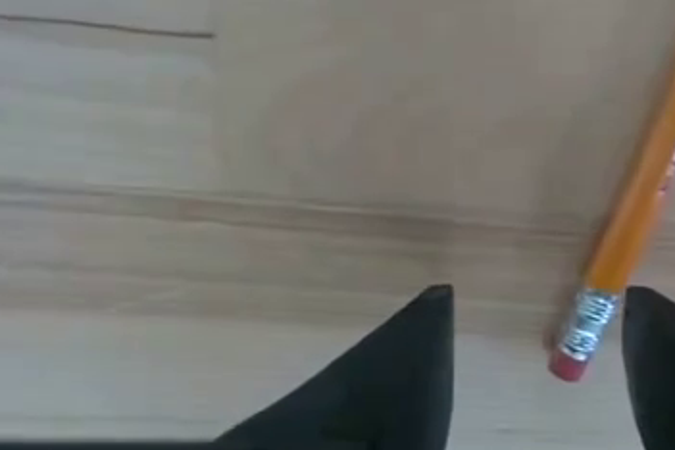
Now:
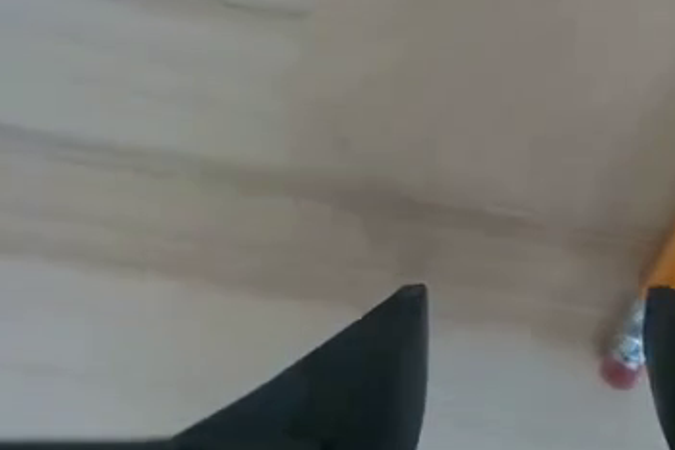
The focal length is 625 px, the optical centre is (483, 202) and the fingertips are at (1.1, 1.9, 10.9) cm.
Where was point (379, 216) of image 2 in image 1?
[323, 231]
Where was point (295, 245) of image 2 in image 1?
[245, 268]
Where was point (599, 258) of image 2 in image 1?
[541, 252]
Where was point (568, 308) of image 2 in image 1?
[514, 306]
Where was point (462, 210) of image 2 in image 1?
[402, 217]
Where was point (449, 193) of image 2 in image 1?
[387, 201]
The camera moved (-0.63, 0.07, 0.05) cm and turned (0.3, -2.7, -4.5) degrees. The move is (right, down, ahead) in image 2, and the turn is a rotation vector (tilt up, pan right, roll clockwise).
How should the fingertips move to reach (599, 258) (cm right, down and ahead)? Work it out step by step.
Same point in image 1: (541, 252)
Lens distortion: small
Corrected for the turn = (541, 252) rotated by (-0.3, 2.7, 4.5) degrees = (567, 261)
Disparity in x = 567 - 599 = -32 px
Pixels from centre = 567 - 483 = 84 px
Depth = (focal length * move right - pixels from centre * move ahead) / disparity = (625 * (-0.63) - 84 * 0.05) / (-32) = (-393.75 - 4.2) / (-32) = -397.95 / (-32) = 12.4 cm
Right of the camera = (x - centre x) * depth / focal length = (599 - 483) * 12.4 / 625 = 2.3 cm
Down from the camera = (y - centre y) * depth / focal length = (258 - 202) * 12.4 / 625 = 1.1 cm
Offset = (right, down, depth) - fingertips = (2.3, 1.1, 12.4) - (1.1, 1.9, 10.9) = (1.2, -0.8, 1.5) cm
Would the fingertips close on that exact spot? no
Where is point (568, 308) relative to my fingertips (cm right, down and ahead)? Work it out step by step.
Same point in image 1: (514, 306)
Lens distortion: small
Corrected for the turn = (514, 306) rotated by (-0.3, 2.7, 4.5) degrees = (535, 313)
Disparity in x = 535 - 568 = -33 px
Pixels from centre = 535 - 483 = 52 px
Depth = (focal length * move right - pixels from centre * move ahead) / disparity = (625 * (-0.63) - 52 * 0.05) / (-33) = (-393.75 - 2.6) / (-33) = -396.35 / (-33) = 12.0 cm
Right of the camera = (x - centre x) * depth / focal length = (568 - 483) * 12.0 / 625 = 1.6 cm
Down from the camera = (y - centre y) * depth / focal length = (308 - 202) * 12.0 / 625 = 2.0 cm
Offset = (right, down, depth) - fingertips = (1.6, 2.0, 12.0) - (1.1, 1.9, 10.9) = (0.5, 0.1, 1.1) cm
Would the fingertips close on that exact spot? maybe
